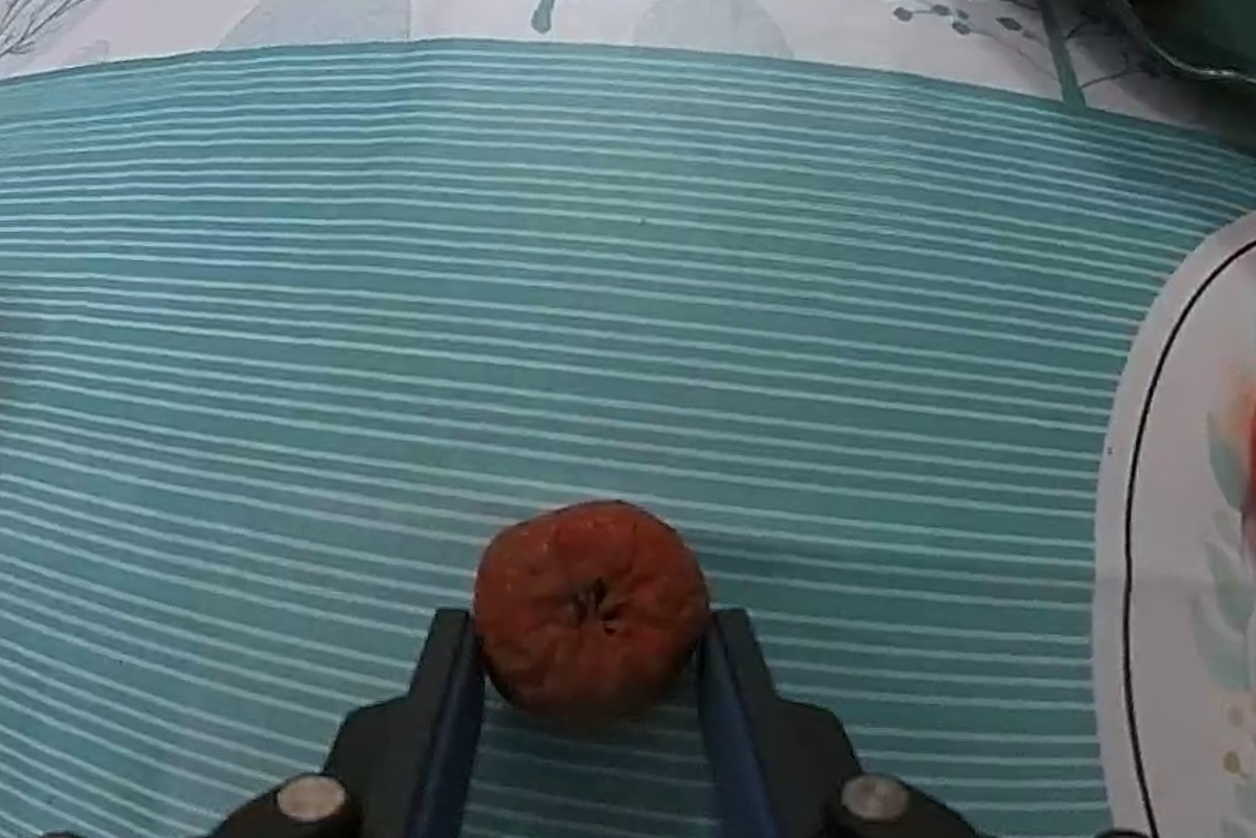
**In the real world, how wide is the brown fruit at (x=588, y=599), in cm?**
approx. 3.1 cm

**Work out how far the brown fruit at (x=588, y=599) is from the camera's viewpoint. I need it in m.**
approx. 0.110 m

